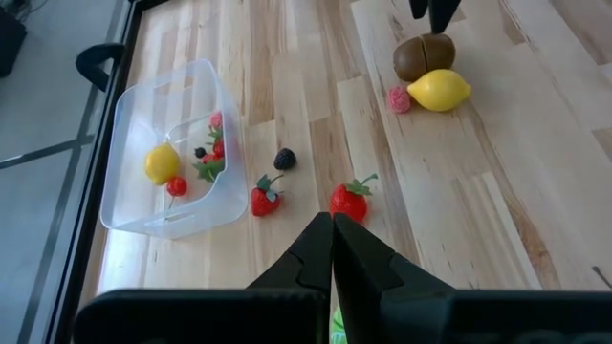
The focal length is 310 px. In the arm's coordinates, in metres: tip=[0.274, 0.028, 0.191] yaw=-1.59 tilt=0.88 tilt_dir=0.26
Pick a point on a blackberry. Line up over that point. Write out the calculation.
Blackberry: at (285, 159)
Spot straight below the gripper: (389, 293)
Offset right in the picture ≈ -0.096 m
Offset up in the picture ≈ 0.144 m
Picture right, in the arm's axes = (cos(yaw), sin(yaw)) = (cos(-1.59), sin(-1.59)) = (-0.019, -1.000)
Picture up, in the arm's axes = (-sin(yaw), cos(yaw)) = (1.000, -0.019)
Move = offset right × picture right + offset up × picture up = -0.096 × (-0.019, -1.000) + 0.144 × (1.000, -0.019) = (0.146, 0.093) m
New position = tip + move = (0.274, 0.028) + (0.146, 0.093) = (0.420, 0.121) m
Distance to move = √(0.146² + 0.093²) = 0.173 m
Lined up already (within 0.02 m)? 0.173 ≥ 0.02, so no
